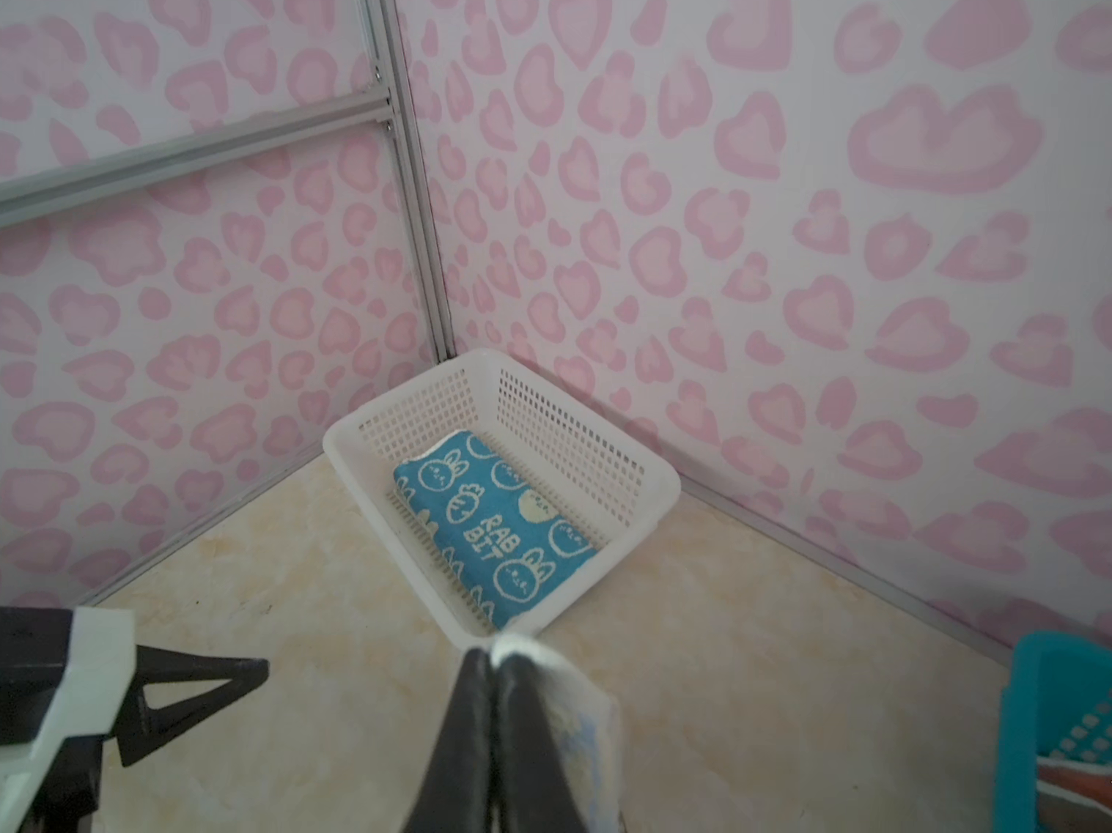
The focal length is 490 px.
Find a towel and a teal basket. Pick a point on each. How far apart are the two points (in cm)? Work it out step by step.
Towel: at (512, 547), depth ~ 54.3 cm
Teal basket: at (1059, 718), depth ~ 34.2 cm
Gap across the image ~ 37.7 cm
Depth gap = 54.3 - 34.2 = 20.1 cm
Straight-line distance = sqrt(gap across the image**2 + depth gap**2) = sqrt(37.7**2 + 20.1**2) = 42.7 cm
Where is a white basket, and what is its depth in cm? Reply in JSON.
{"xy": [590, 468], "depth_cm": 57.6}
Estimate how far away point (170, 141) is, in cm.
53.3
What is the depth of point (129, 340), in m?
0.590
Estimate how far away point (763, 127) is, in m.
0.405
